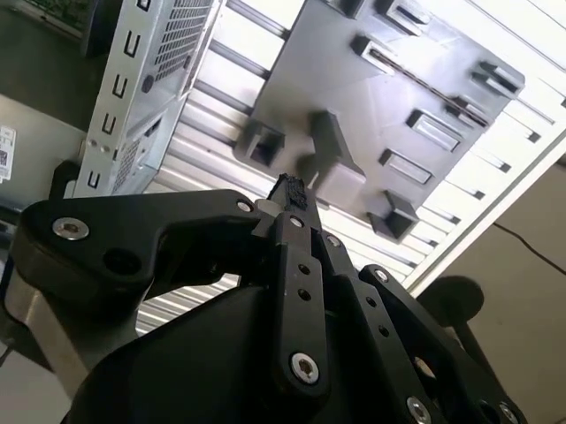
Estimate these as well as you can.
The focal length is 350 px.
In this picture, how far from the camera is the point at column 505, row 79 in mm? No need to be exact. Answer: roughly 307 millimetres
What's the distance from my viewpoint to the point at column 493, row 330 in mm? No need to be exact. Answer: roughly 1747 millimetres
Judging by depth only, is the point at column 469, row 199 nearer to the viewer than the point at column 118, row 28? Reply YES or NO. Answer: NO
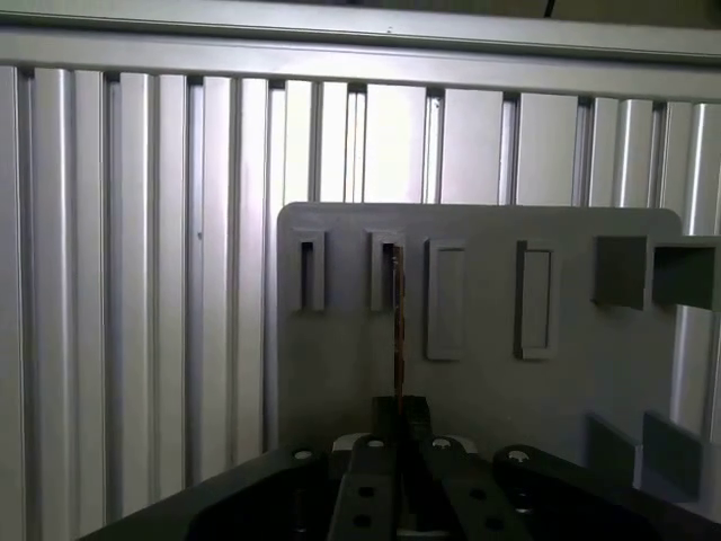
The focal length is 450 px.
In this picture, how far from the camera is the point at column 648, row 289 in mm? No need to be exact. Answer: roughly 189 millimetres
What's the distance from my viewpoint to the point at column 140, row 201 in mm? No need to be exact. Answer: roughly 217 millimetres
